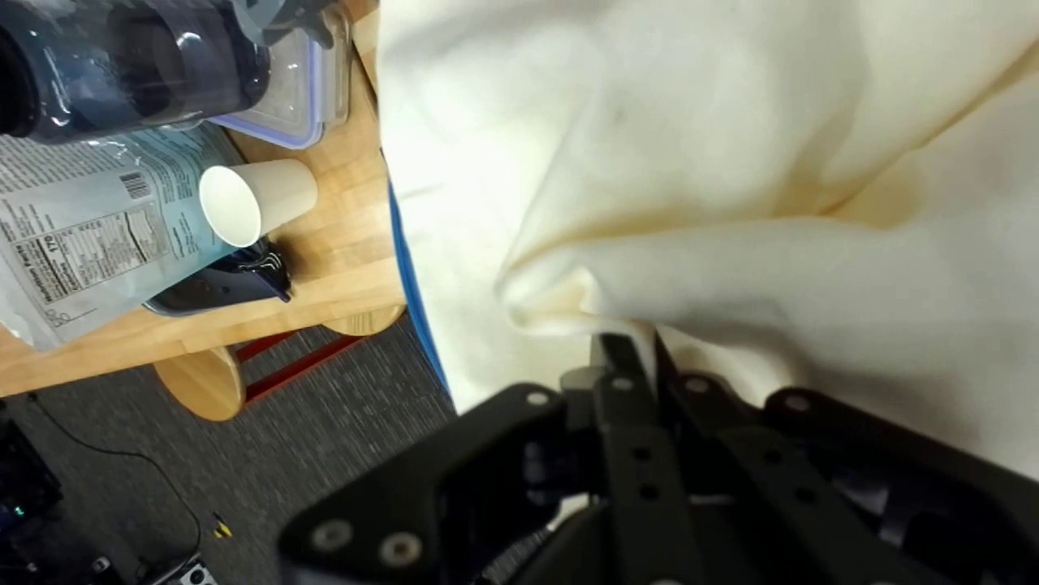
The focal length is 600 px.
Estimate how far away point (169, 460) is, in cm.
371.6
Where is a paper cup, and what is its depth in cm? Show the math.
Pixel: (257, 193)
Endpoints: (256, 164), (262, 235)
Span in pixels = sqrt((262 - 256)^2 + (235 - 164)^2) = 71 px
Real span ≈ 7.1 cm
Distance from the camera = focal length * real span / span in pixels = 600 * 7.1 / 71 = 60.0 cm
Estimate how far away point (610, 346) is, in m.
0.15
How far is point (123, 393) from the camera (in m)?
3.68
